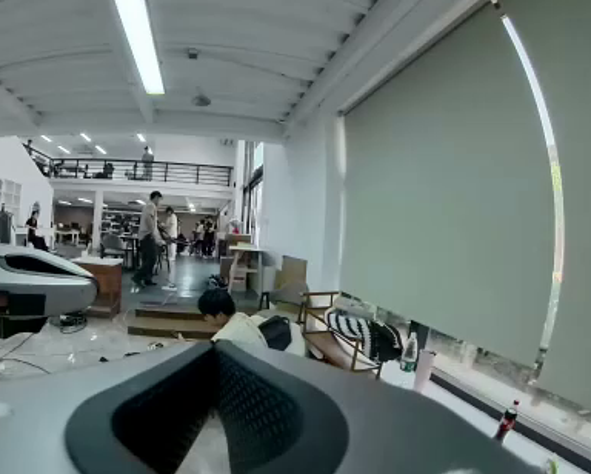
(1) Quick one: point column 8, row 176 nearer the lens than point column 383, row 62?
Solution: nope
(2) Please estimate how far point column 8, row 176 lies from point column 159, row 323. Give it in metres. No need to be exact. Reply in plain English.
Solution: About 4.9m.
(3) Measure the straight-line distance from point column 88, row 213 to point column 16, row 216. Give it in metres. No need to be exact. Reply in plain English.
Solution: The distance is about 1.8m.
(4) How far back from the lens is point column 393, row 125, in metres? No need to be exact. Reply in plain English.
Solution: 1.8m, roughly.
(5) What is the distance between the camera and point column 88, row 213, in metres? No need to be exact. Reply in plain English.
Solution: It's about 3.9m away.
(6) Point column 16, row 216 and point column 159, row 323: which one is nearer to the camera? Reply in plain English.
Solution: Point column 159, row 323 is closer to the camera.
